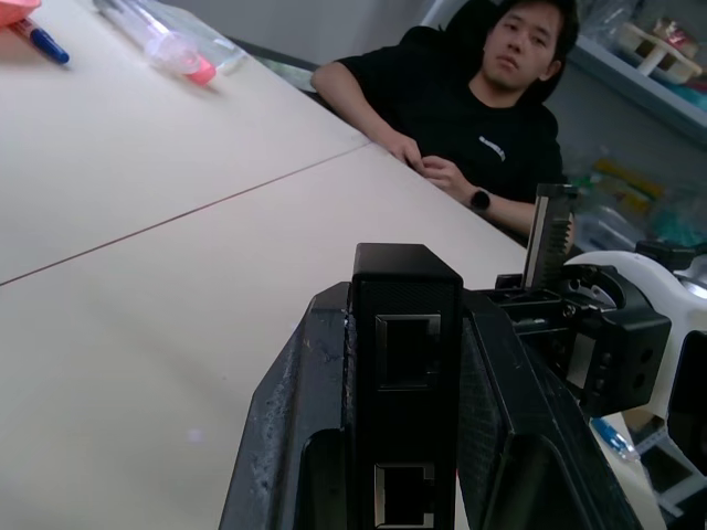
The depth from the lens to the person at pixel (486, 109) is 101.9cm.
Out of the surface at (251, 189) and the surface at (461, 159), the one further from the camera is the surface at (461, 159).
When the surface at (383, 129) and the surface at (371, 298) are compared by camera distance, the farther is the surface at (383, 129).
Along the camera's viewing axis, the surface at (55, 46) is 31.9cm out.
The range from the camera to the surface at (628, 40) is 125.6cm.
